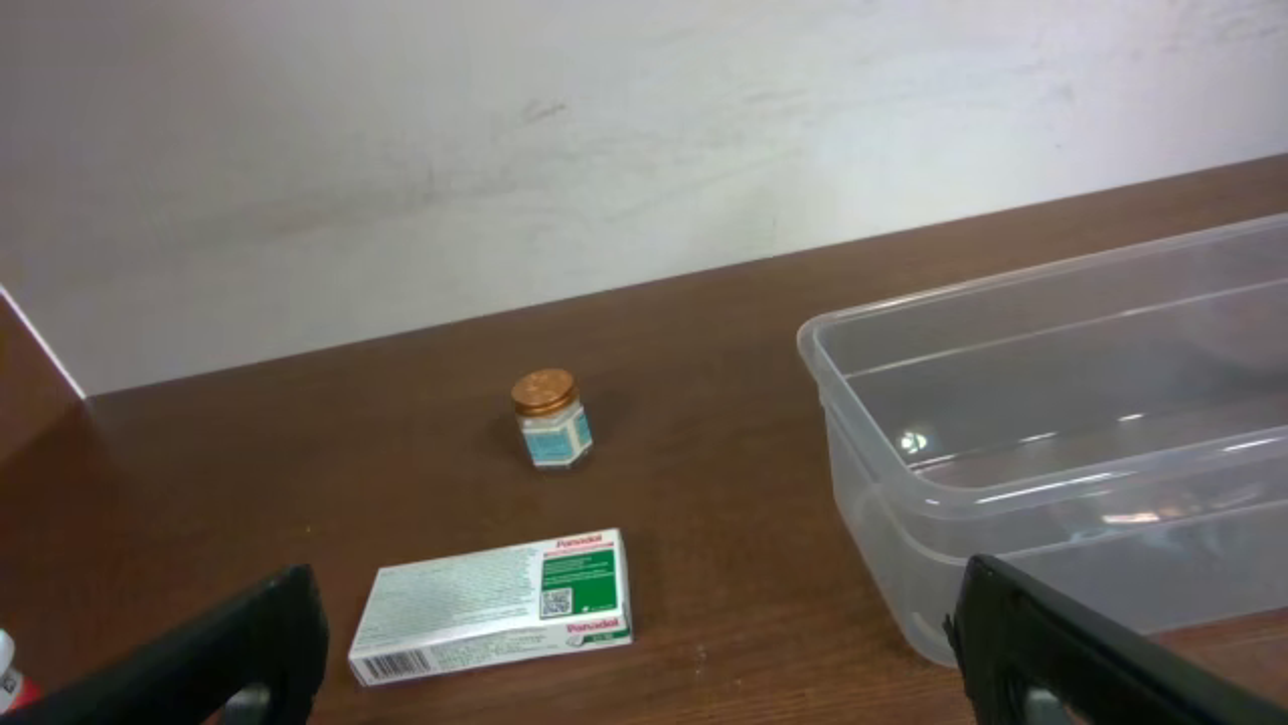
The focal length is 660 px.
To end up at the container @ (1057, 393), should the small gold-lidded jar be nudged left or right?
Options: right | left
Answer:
right
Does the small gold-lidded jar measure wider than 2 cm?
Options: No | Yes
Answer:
Yes
